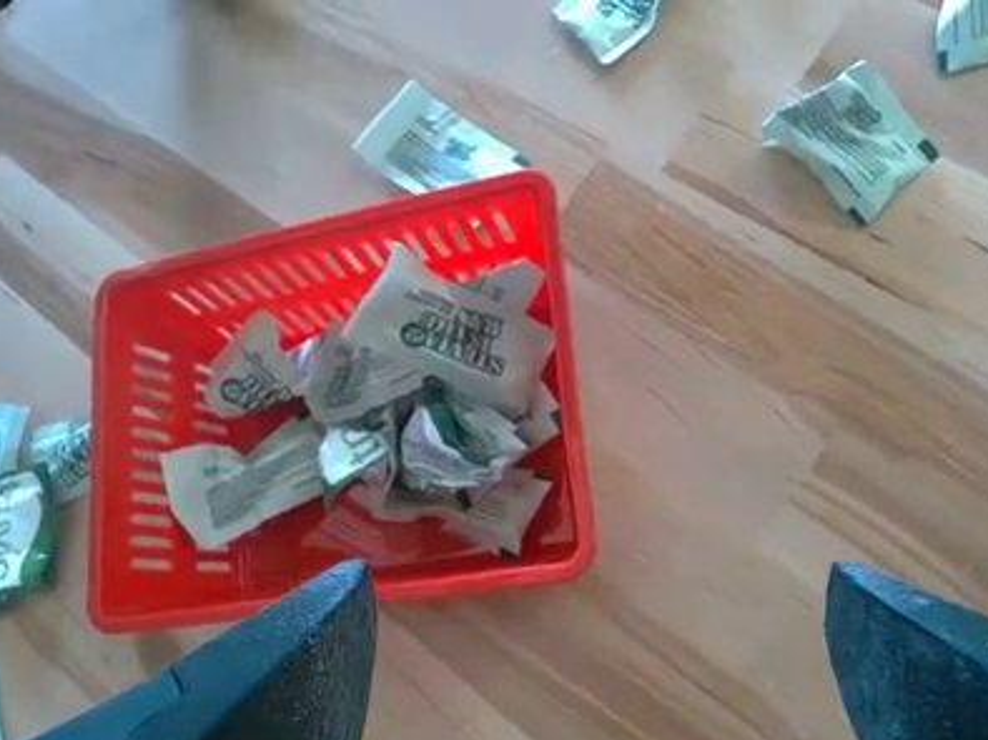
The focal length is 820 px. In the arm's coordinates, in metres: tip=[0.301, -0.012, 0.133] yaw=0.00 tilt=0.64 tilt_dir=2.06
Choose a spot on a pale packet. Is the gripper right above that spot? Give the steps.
Pale packet: at (969, 46)
Spot straight below the gripper: (734, 608)
Error right in the image ≈ 0.081 m
Error up in the image ≈ 0.174 m
Image right, in the arm's axes = (cos(yaw), sin(yaw)) = (cos(0.00), sin(0.00)) = (1.000, 0.000)
Image up, in the arm's axes = (-sin(yaw), cos(yaw)) = (0.000, 1.000)
Move = error right × image right + error up × image up = 0.081 × (1.000, 0.000) + 0.174 × (0.000, 1.000) = (0.081, 0.174) m
New position = tip + move = (0.301, -0.012) + (0.081, 0.174) = (0.382, 0.162) m
Length of the move = √(0.081² + 0.174²) = 0.192 m
Lined up (within 0.02 m)? 0.192 ≥ 0.02, so no
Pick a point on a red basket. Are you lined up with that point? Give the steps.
Red basket: at (302, 272)
Spot straight below the gripper: (734, 608)
Error right in the image ≈ -0.124 m
Error up in the image ≈ 0.104 m
Image right, in the arm's axes = (cos(yaw), sin(yaw)) = (cos(0.00), sin(0.00)) = (1.000, 0.000)
Image up, in the arm's axes = (-sin(yaw), cos(yaw)) = (0.000, 1.000)
Move = error right × image right + error up × image up = -0.124 × (1.000, 0.000) + 0.104 × (0.000, 1.000) = (-0.124, 0.104) m
New position = tip + move = (0.301, -0.012) + (-0.124, 0.104) = (0.177, 0.092) m
Length of the move = √((-0.124)² + 0.104²) = 0.162 m
Lined up (within 0.02 m)? 0.162 ≥ 0.02, so no
